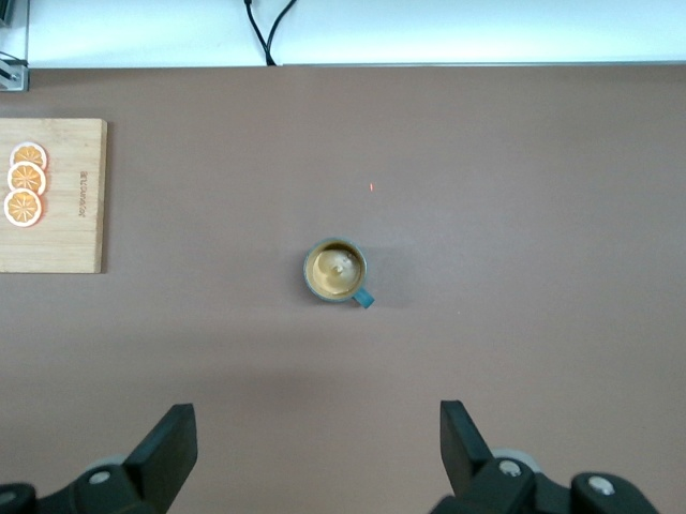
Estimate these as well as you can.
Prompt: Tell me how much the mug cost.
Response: I can't tell the mug's price from the photo.

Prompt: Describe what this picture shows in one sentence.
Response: A mug sits on a plain brownish-grey surface, with a wooden board bearing three orange-slice shapes at the left and black gripper parts at the bottom edge.

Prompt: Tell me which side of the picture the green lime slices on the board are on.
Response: The slices on the board, at the left, are orange rather than lime green.

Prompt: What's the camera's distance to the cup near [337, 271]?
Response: It's about 62.1 centimeters away.

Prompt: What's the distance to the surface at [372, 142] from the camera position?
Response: Around 63.7 centimeters.

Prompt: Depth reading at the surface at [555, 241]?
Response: Around 62.0 centimeters.

